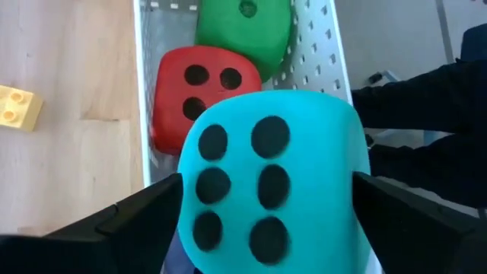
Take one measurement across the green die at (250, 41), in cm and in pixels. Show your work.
Actual span ≈ 8.1 cm
Opposite edges: (195, 41), (288, 41)
Span in the image = 288 − 195 = 93 px
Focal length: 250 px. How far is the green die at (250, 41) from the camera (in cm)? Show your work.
Distance from the camera = focal length × actual span / span in the image = 250 × 8.1 / 93 = 21.8 cm
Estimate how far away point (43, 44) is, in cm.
23.1
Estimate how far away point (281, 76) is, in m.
0.267
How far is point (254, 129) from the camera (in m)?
0.100
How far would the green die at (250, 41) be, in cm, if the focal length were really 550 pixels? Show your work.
Distance from the camera = focal length × actual span / span in the image = 550 × 8.1 / 93 = 47.9 cm
